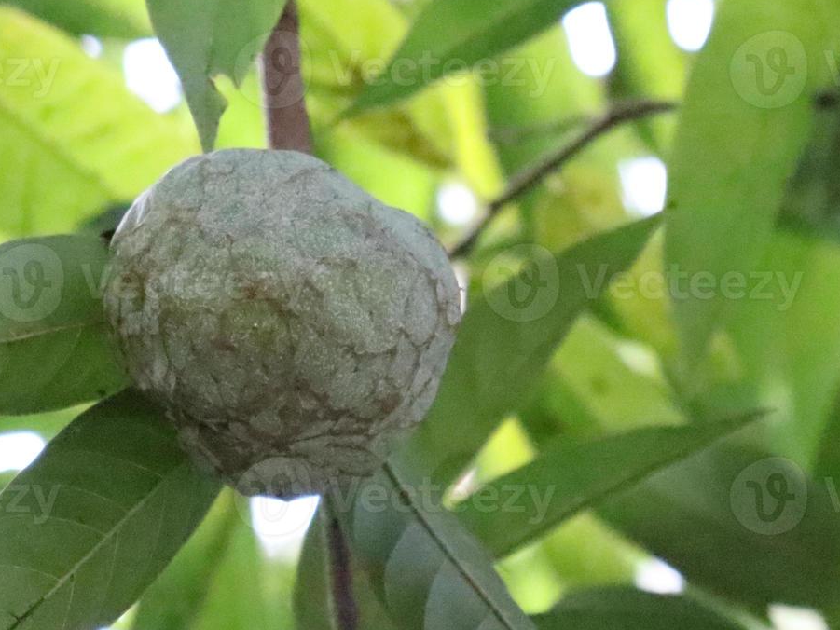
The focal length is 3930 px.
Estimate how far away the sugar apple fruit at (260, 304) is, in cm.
91.9
